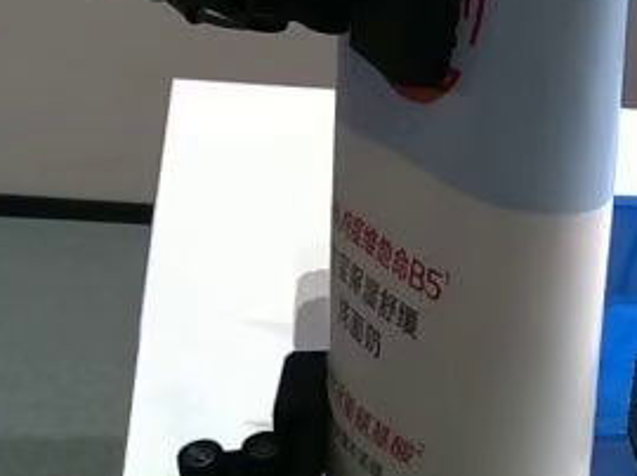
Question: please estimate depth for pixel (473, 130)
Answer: I'd say 5.4 inches.

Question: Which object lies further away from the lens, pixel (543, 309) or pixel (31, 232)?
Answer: Pixel (31, 232) is the farther one.

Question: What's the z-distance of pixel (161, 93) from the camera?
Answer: Looks like 59.1 inches.

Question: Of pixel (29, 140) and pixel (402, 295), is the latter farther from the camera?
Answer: No.

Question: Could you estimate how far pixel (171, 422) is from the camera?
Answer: Estimated at 18.6 inches.

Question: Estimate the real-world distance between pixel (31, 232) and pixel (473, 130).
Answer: About 59.8 inches, straight-line.

